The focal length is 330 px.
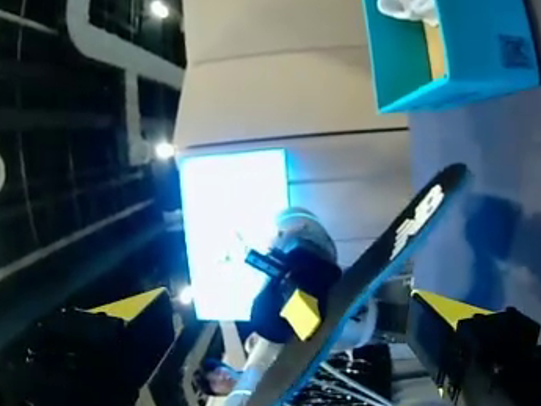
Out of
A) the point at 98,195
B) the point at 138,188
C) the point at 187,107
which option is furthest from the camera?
the point at 138,188

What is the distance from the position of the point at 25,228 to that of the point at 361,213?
3685mm

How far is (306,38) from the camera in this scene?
209.2cm

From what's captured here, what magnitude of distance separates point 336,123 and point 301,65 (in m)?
0.521

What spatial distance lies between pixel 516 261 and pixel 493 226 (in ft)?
0.287

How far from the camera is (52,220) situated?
11.742 feet

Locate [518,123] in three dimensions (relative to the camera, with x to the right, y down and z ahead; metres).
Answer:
(0.341, -0.104, 0.352)

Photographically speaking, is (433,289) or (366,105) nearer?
(433,289)

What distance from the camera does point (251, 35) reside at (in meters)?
2.131

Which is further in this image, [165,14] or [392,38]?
[165,14]

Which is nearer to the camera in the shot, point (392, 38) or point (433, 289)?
point (392, 38)

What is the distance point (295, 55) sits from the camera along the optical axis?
2130mm

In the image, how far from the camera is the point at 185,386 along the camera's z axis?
16.185ft

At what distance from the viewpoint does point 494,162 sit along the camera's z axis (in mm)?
435

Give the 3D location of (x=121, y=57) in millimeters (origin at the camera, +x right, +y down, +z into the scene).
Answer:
(-2418, -2261, 4512)

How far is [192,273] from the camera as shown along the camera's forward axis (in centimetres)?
199.9

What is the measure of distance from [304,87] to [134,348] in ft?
6.941

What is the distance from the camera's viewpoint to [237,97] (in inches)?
81.54

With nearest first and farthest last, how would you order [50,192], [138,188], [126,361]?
[126,361]
[50,192]
[138,188]

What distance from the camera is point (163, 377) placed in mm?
4926

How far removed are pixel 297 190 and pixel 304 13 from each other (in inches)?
49.16

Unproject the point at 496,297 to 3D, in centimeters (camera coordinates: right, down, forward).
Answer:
(37.5, 16.8, 44.6)

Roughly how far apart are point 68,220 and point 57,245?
38.7 centimetres
